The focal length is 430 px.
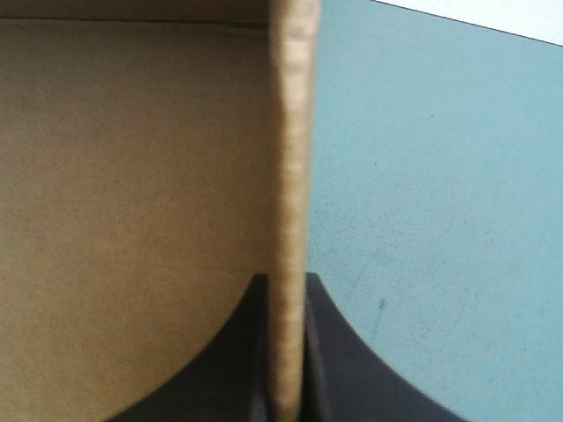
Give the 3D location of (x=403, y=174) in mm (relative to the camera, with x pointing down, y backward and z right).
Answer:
(-17, -459, 130)

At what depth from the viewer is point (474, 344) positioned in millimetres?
401

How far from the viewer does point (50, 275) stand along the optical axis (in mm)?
176

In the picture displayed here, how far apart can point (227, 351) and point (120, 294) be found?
0.361 ft

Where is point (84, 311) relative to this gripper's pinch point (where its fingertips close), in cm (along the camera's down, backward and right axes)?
(1.7, -5.4, -8.0)

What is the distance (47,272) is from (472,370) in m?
0.37

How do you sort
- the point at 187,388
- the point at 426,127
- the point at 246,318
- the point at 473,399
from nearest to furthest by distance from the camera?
the point at 187,388
the point at 246,318
the point at 473,399
the point at 426,127

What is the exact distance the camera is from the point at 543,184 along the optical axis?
453 mm

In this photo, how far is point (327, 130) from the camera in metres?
0.48

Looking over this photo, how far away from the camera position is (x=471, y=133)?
0.47 m

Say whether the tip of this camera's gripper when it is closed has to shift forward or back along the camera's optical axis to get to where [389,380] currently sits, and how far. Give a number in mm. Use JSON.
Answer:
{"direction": "back", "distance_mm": 50}

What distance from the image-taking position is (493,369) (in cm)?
39.3

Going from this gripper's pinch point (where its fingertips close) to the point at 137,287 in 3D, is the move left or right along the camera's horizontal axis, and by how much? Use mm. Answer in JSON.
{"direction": "left", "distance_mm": 58}

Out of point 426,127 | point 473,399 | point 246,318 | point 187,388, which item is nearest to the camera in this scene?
point 187,388

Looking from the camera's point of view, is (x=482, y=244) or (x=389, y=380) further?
(x=482, y=244)

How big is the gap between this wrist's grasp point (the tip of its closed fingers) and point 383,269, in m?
0.32

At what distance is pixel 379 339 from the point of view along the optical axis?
0.40 metres

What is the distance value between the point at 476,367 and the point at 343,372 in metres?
0.38

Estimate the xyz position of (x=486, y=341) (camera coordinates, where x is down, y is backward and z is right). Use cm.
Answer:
(13.8, -40.2, 18.9)

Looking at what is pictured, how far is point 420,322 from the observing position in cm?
40.8

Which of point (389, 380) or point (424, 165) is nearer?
point (389, 380)

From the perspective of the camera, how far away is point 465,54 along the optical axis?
0.51m

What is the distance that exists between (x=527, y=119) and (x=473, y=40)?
0.11 metres

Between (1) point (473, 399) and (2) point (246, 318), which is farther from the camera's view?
(1) point (473, 399)

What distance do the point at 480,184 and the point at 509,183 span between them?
0.097 feet

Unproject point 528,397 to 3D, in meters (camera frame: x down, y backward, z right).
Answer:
(0.183, -0.385, 0.218)

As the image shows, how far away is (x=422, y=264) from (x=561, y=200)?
0.528ft
